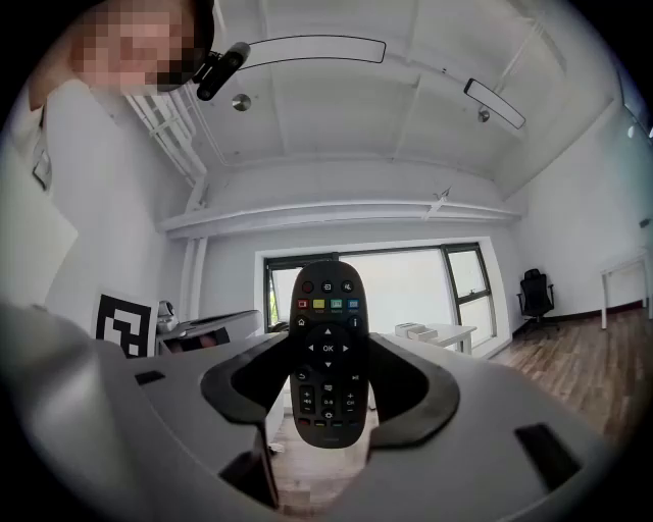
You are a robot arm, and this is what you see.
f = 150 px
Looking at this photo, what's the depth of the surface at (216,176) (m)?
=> 1.80
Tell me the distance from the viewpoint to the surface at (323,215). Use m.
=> 1.46
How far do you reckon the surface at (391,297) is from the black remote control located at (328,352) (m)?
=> 2.00
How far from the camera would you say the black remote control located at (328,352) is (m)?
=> 0.10
